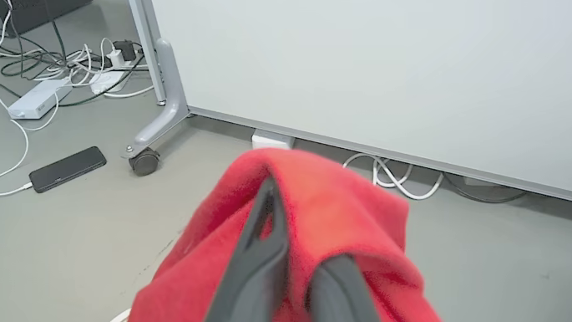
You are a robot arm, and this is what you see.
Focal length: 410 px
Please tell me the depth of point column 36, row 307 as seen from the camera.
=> 66.3cm
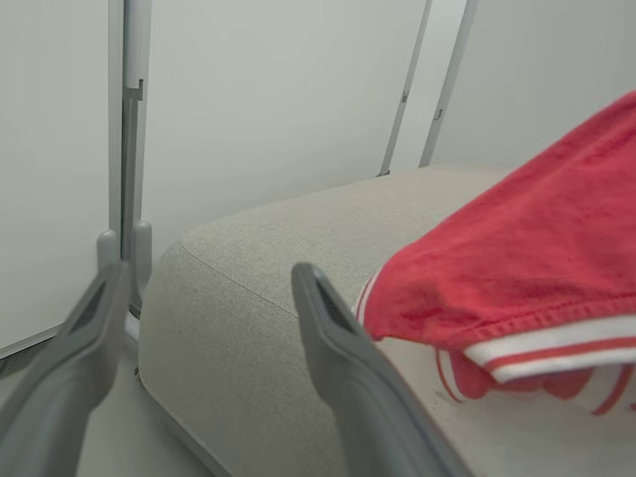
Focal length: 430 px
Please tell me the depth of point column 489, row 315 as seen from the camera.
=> 16.4cm
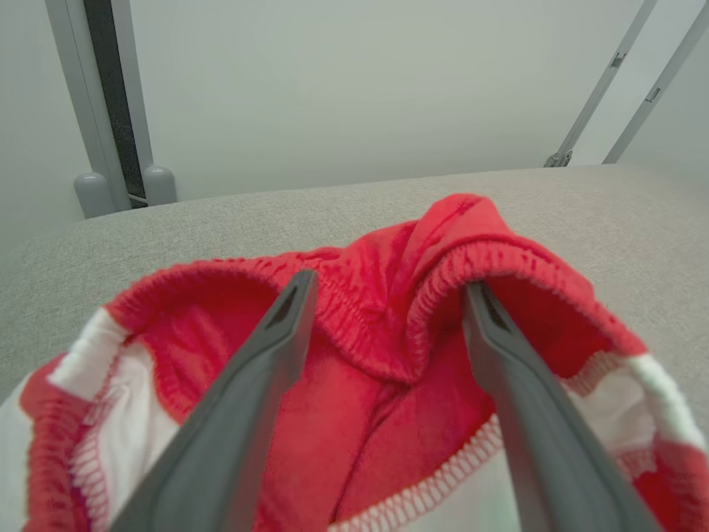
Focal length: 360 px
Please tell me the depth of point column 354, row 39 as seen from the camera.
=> 51.0cm
